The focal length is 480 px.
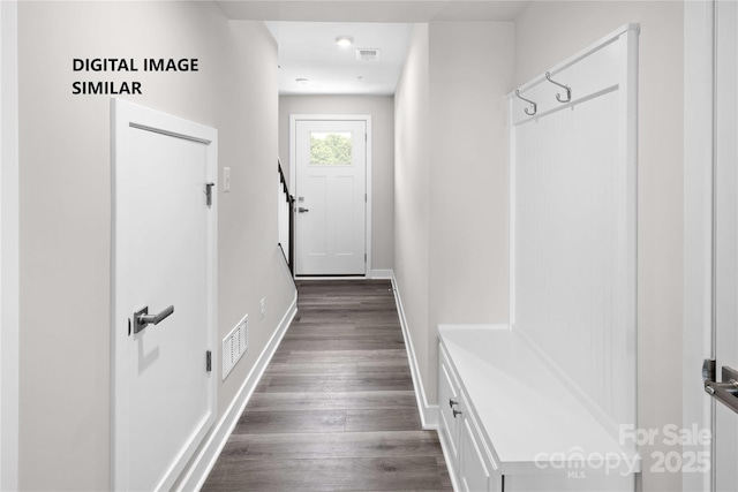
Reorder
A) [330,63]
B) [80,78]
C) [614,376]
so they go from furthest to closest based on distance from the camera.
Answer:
[330,63] > [614,376] > [80,78]

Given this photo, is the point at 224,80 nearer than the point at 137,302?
No

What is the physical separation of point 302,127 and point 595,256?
5.49 metres

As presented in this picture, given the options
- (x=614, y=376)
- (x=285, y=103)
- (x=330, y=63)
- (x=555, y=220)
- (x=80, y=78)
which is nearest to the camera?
(x=80, y=78)

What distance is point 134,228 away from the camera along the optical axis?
5.03ft

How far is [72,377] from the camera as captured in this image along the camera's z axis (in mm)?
1245

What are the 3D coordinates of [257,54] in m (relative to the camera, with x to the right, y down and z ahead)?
(-0.74, -1.28, 3.19)

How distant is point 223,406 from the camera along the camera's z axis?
2492mm

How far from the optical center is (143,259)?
1.61 meters

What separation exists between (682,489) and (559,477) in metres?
0.33

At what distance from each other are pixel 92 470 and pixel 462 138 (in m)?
2.10

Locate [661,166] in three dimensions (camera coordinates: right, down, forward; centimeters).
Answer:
(80, -22, 131)

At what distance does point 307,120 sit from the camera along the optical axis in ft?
21.6

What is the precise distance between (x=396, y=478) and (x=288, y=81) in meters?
4.73

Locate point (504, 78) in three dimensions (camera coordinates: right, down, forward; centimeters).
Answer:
(71, -87, 250)

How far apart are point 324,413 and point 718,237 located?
223cm

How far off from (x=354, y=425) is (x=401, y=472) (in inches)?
19.3

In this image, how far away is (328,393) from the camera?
3057mm

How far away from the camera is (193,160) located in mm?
2021

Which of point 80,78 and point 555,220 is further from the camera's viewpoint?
point 555,220

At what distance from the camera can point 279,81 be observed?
564 cm

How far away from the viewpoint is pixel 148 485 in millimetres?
1664

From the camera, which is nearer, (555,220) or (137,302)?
(137,302)
